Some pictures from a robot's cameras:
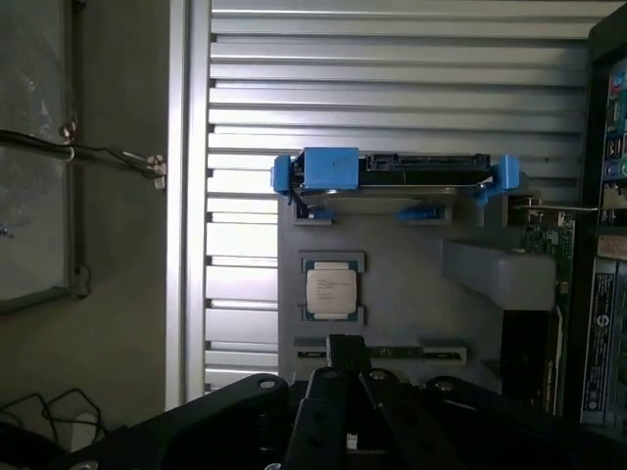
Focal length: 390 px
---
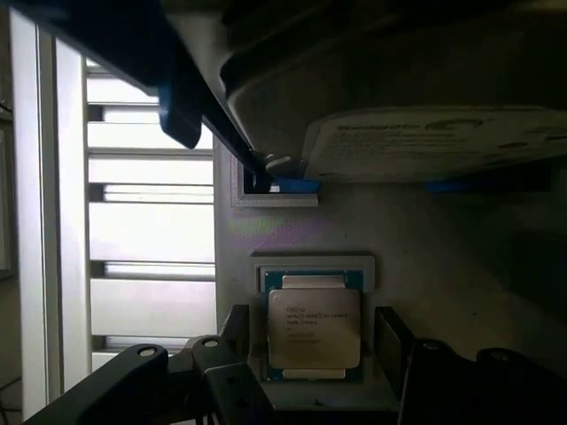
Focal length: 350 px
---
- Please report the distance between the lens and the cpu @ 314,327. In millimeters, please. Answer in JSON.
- {"result_mm": 158}
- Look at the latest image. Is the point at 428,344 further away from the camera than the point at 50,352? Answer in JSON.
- {"result": false}
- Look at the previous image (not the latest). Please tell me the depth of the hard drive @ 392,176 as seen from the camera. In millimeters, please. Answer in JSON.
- {"result_mm": 188}
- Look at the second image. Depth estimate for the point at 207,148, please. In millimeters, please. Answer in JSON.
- {"result_mm": 174}
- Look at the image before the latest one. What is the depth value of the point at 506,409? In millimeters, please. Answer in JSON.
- {"result_mm": 94}
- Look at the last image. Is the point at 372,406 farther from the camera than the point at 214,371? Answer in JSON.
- {"result": true}
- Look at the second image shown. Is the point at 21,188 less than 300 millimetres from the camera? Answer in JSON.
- {"result": true}
